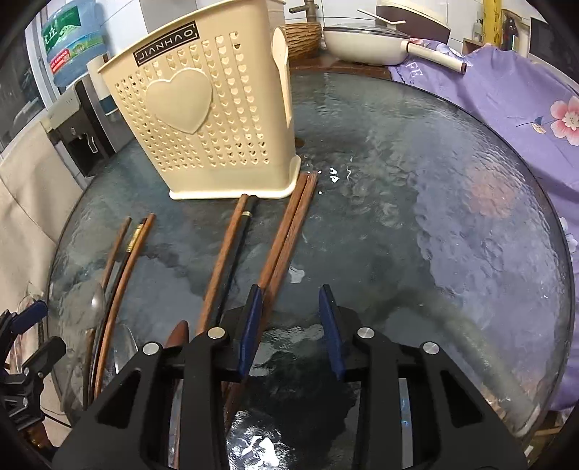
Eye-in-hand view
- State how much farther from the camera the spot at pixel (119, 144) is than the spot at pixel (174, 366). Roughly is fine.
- 57 centimeters.
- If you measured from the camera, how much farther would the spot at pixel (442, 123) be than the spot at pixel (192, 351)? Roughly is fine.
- 19 centimeters.
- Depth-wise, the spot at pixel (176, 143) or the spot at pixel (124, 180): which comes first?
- The spot at pixel (176, 143) sits closer.
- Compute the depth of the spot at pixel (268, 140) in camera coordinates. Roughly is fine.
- It's about 14 centimeters away.
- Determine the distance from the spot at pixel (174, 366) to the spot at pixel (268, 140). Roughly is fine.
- I get 14 centimeters.
